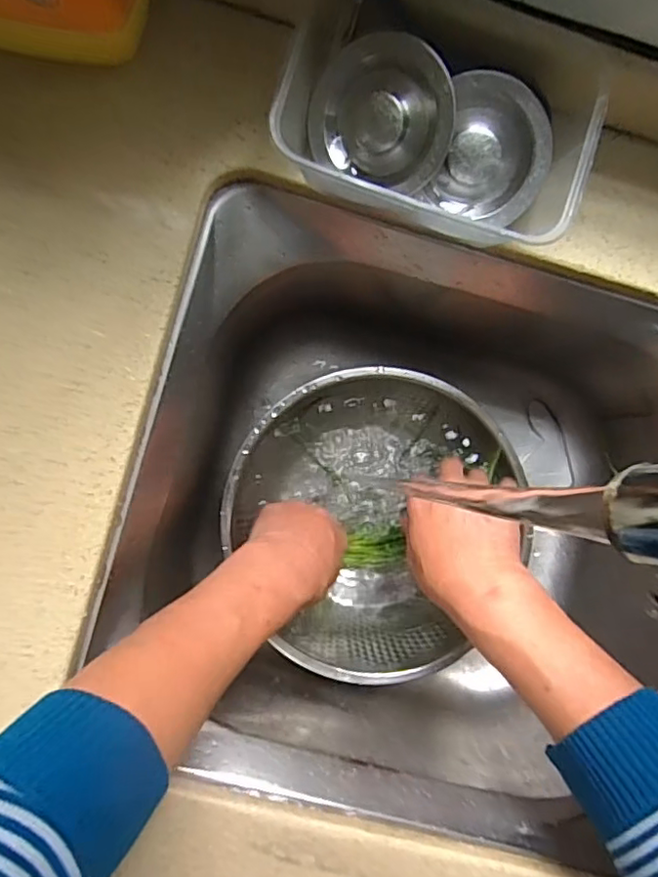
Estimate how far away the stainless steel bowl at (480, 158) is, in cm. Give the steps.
Endpoints: (512, 75), (475, 222)
Physical size ≈ 8.9 cm
Size in the image = √((512 − 475)² + (222 − 75)²) = 152 px
Focal length ≈ 590 px
Distance = focal length × physical size ÷ size in the image = 590 × 8.9 ÷ 152 = 34.5 cm
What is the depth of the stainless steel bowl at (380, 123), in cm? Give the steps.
Endpoints: (393, 31), (393, 191)
Physical size ≈ 9.2 cm
Size in the image = 191 − 31 = 160 px
Distance = focal length × physical size ÷ size in the image = 590 × 9.2 ÷ 160 = 33.9 cm
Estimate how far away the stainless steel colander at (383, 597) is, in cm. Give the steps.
Endpoints: (371, 365), (371, 686)
Physical size ≈ 28.0 cm
Size in the image = 686 − 365 = 321 px
Distance = focal length × physical size ÷ size in the image = 590 × 28.0 ÷ 321 = 51.5 cm
